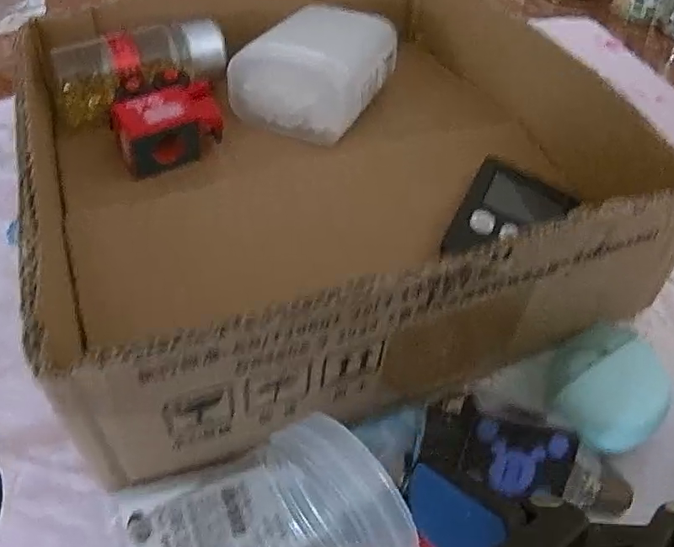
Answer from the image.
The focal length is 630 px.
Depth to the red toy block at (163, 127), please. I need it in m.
0.272 metres
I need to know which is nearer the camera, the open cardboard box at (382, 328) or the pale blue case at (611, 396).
the open cardboard box
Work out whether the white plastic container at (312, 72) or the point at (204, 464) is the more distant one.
the white plastic container at (312, 72)
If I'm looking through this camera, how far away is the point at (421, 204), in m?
0.287 metres
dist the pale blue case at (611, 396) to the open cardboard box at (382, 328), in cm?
10.3 centimetres
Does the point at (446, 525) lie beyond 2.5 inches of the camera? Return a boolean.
true
